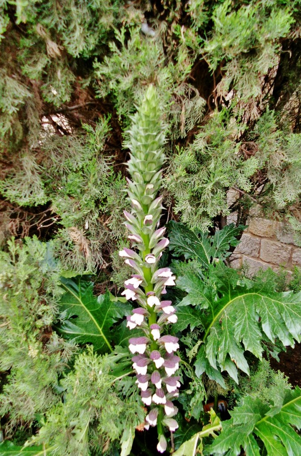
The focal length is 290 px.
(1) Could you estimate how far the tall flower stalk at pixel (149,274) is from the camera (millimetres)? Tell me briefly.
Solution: Close to 651 mm.
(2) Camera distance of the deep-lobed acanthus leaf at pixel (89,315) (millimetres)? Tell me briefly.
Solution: Around 806 mm.
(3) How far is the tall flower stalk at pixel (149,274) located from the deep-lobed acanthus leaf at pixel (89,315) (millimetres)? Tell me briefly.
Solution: Close to 265 mm.
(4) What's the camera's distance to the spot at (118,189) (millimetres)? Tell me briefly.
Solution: Somewhere near 790 mm.
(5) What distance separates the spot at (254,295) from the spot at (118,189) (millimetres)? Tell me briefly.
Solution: About 452 mm, straight-line.
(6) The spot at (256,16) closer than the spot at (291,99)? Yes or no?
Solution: Yes.
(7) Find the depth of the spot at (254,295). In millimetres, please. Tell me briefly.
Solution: The spot at (254,295) sits about 758 mm away.
